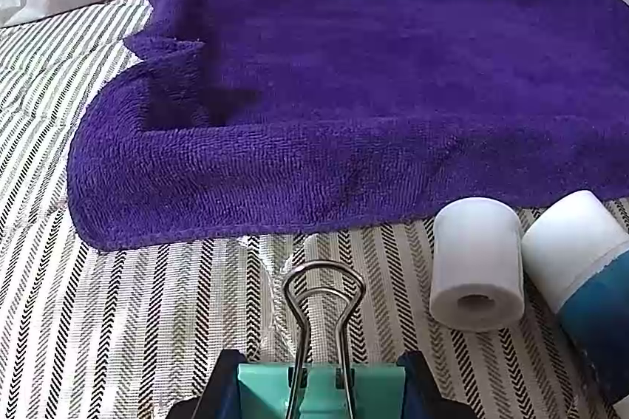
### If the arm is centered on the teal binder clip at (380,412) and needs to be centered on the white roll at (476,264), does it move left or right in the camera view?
right

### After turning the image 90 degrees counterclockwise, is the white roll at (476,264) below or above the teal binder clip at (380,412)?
above

